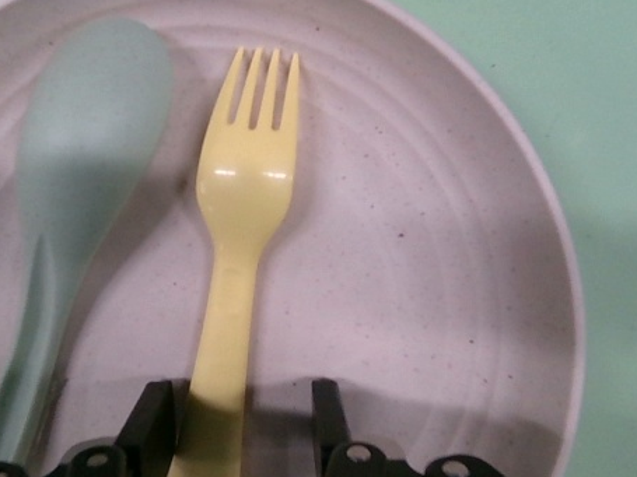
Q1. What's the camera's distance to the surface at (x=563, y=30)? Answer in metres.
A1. 0.160 m

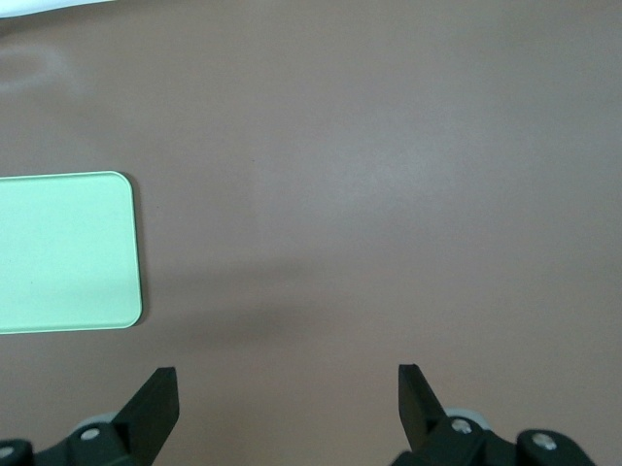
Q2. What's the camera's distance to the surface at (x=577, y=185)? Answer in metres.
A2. 0.613 m

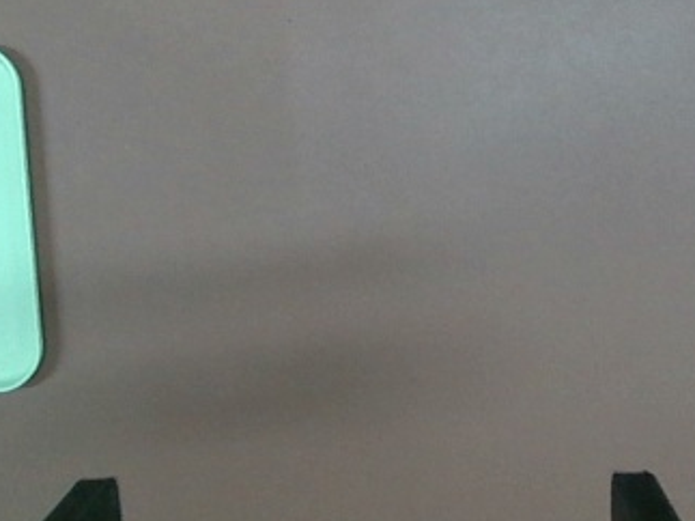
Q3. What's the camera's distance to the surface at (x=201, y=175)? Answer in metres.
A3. 0.643 m

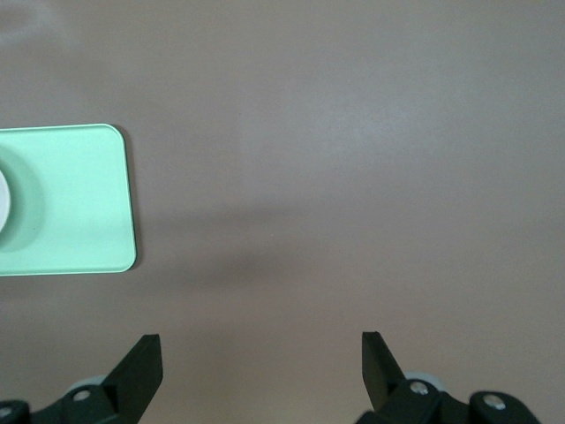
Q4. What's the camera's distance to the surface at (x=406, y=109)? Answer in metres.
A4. 0.569 m

